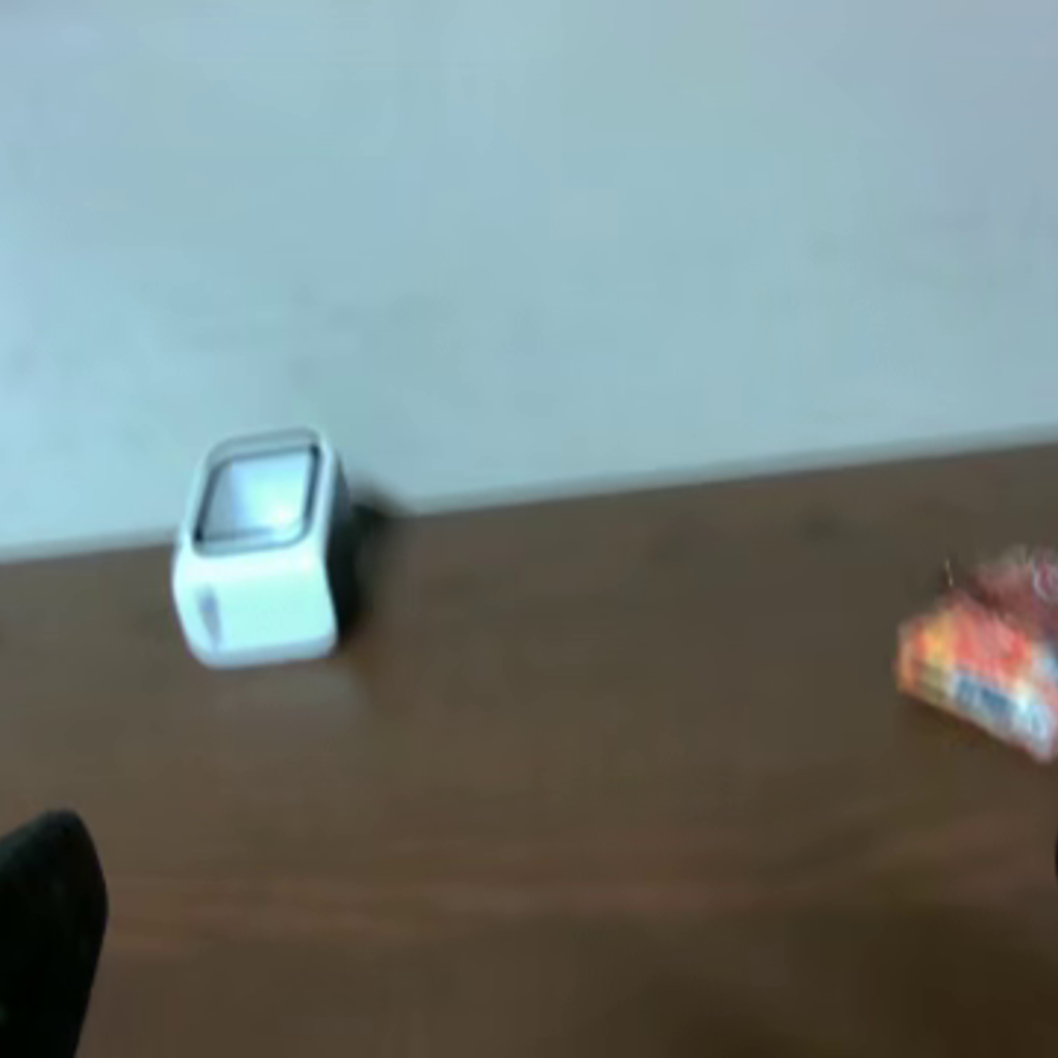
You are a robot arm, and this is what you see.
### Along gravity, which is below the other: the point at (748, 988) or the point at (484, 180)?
point at (748, 988)

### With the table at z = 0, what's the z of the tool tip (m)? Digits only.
0.234

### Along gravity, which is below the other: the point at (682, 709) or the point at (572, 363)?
point at (682, 709)

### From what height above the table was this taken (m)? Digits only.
0.310

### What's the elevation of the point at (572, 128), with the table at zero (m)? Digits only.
0.237

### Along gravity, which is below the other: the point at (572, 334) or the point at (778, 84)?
point at (572, 334)

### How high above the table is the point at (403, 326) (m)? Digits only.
0.133

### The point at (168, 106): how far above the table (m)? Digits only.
0.285

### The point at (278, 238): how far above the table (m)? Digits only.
0.200

